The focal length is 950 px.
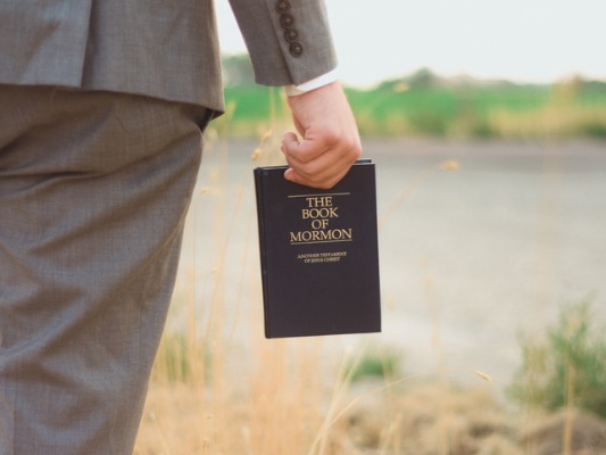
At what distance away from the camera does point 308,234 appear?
1242 millimetres

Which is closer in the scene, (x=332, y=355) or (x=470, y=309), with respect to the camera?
(x=332, y=355)

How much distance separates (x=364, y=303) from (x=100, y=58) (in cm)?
48

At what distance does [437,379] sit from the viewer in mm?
2633

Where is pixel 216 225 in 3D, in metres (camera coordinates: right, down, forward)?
(-0.18, 0.00, 2.02)

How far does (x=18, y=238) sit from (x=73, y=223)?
65mm

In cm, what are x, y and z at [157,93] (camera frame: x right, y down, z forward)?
(-16, -15, 104)

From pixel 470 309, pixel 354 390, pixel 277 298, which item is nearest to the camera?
pixel 277 298

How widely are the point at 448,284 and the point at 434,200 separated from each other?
10.8 ft

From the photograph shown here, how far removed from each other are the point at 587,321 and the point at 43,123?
2.02m

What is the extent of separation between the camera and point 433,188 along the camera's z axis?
895 cm

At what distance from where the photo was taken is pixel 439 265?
544 cm

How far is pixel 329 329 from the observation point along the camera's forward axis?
1270mm

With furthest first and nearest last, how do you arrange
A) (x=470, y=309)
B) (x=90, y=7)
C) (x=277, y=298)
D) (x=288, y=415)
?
(x=470, y=309), (x=288, y=415), (x=277, y=298), (x=90, y=7)

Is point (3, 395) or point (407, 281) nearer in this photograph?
point (3, 395)

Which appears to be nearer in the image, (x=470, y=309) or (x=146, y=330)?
(x=146, y=330)

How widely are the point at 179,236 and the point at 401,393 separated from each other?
1.89 m

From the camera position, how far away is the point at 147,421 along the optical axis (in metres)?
2.33

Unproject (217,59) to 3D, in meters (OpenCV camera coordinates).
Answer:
(-0.10, -0.20, 1.13)

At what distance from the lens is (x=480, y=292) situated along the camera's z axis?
15.4ft

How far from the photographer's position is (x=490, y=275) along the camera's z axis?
5108mm

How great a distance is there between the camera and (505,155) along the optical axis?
39.4 feet

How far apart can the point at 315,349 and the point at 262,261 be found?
2.63ft
